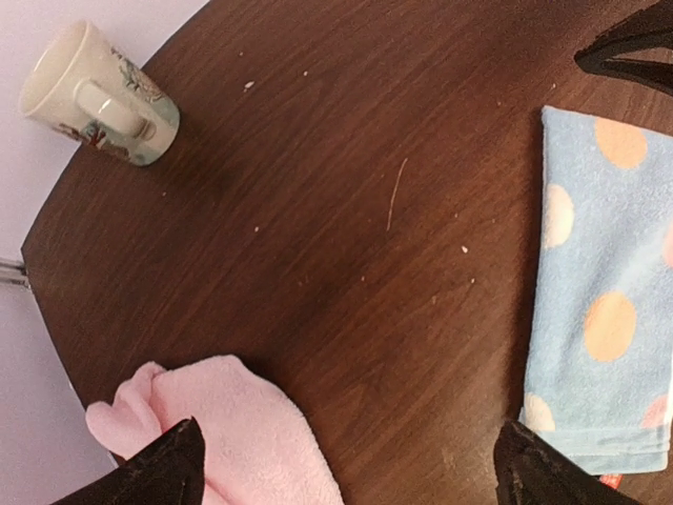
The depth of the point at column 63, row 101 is 17.9 cm.
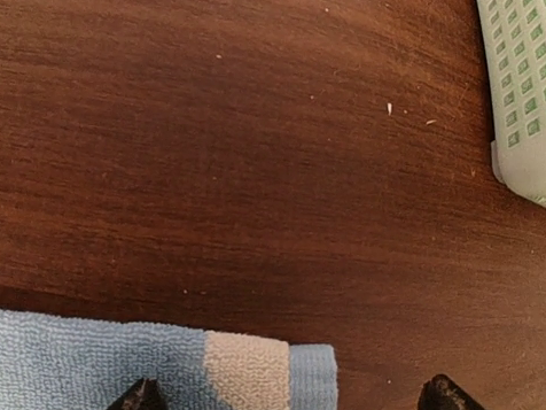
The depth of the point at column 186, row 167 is 11.5 cm.
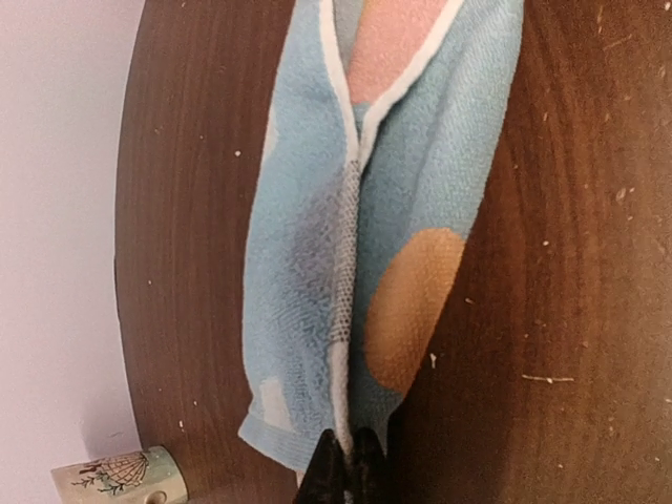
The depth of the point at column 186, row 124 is 24.4 cm.
